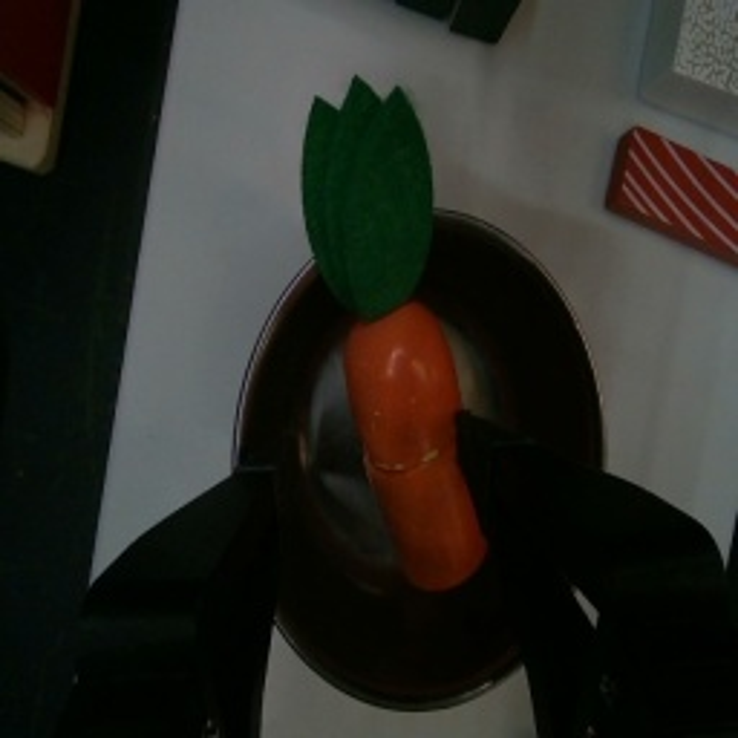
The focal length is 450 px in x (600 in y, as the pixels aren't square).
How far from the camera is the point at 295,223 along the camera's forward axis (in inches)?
7.40

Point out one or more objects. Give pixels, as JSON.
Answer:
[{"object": "small red-and-white striped block", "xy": [678, 197]}]

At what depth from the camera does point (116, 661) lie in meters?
0.068

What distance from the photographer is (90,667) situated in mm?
68

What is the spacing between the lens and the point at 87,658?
0.068m

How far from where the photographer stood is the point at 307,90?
18.5cm

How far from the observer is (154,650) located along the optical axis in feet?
0.225
